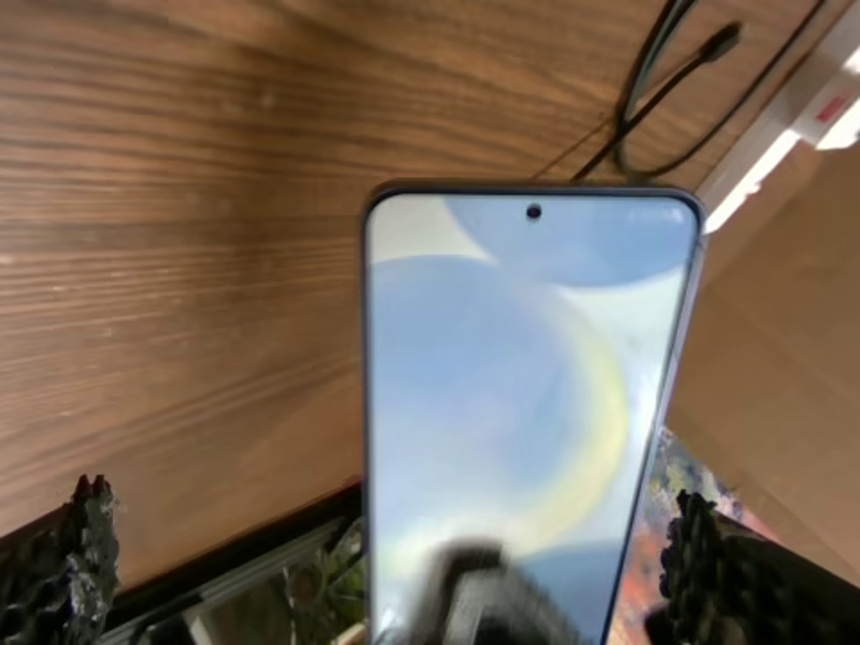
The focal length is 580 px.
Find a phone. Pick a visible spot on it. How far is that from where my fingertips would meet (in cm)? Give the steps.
Where the fingertips would meet: pixel (393, 529), depth ≈ 9.5 cm
Phone: pixel (531, 280), depth ≈ 13.0 cm
Ahead = object depth − fingertip depth = 13.0 − 9.5 = 3.5 cm
Right of the fingertips ≈ 3.0 cm
Down from the fingertips ≈ -4.3 cm
Total distance = √(ahead² + right² + down²) = √(3.5² + 3.0² + (-4.3)²) = 6.3 cm
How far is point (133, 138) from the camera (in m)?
0.155
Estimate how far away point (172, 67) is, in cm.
14.7
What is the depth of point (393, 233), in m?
0.124
